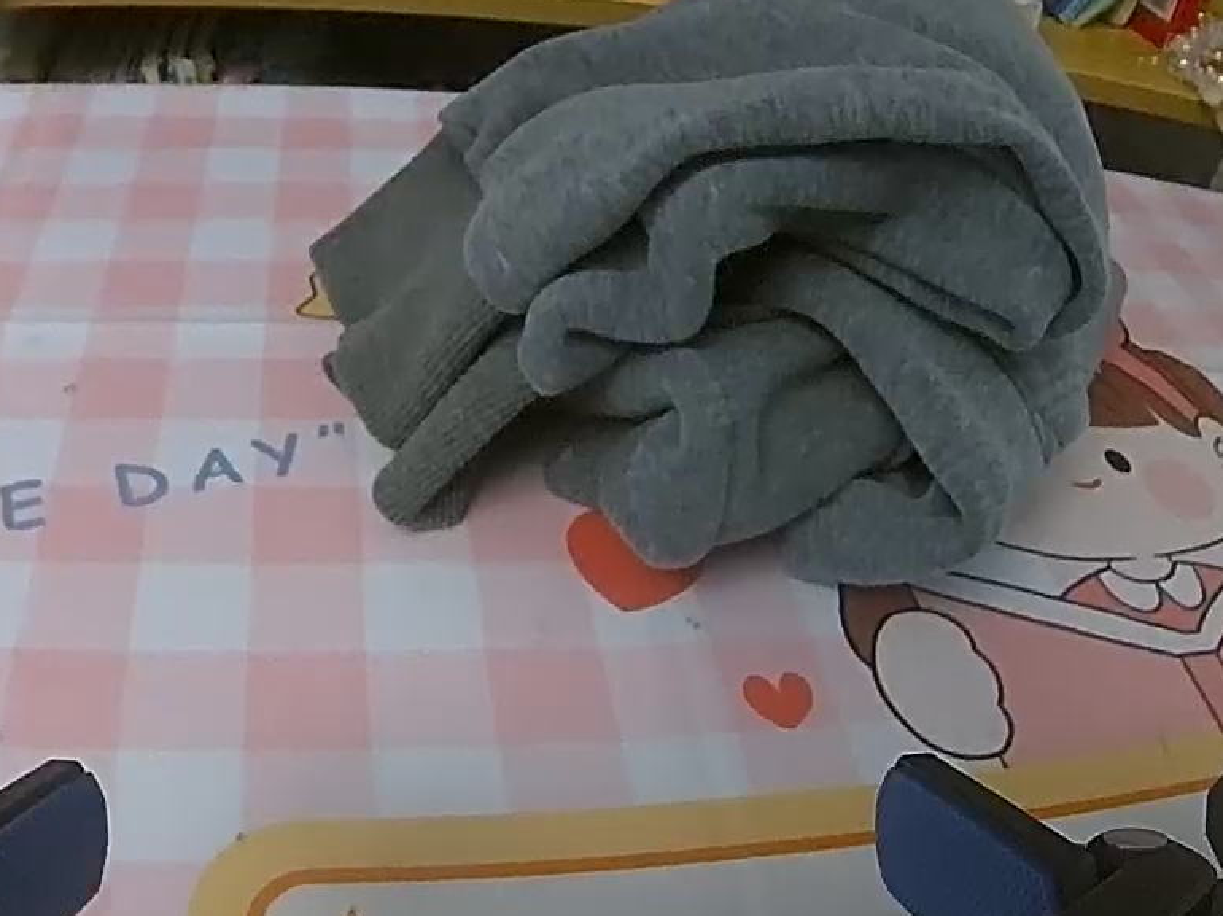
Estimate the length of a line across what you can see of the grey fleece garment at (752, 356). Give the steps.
Actual size ~ 15.1 cm
Edge pixels: (602, 30), (857, 581)
Size in the image = sqrt((857 - 602)**2 + (581 - 30)**2) = 607 px
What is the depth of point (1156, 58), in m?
0.547
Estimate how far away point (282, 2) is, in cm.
46.0
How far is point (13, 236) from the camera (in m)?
0.362
